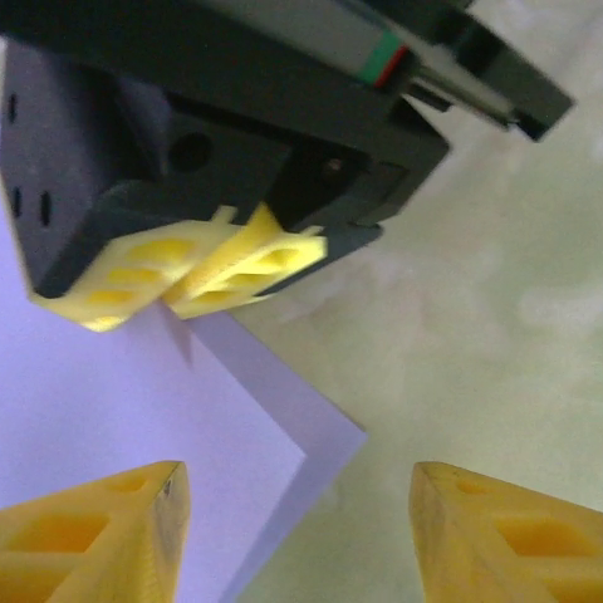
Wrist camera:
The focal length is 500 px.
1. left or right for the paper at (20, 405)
Left
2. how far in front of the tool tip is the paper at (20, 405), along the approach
5.0 cm
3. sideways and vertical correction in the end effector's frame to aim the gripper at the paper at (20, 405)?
Left: 8.9 cm / down: 3.2 cm
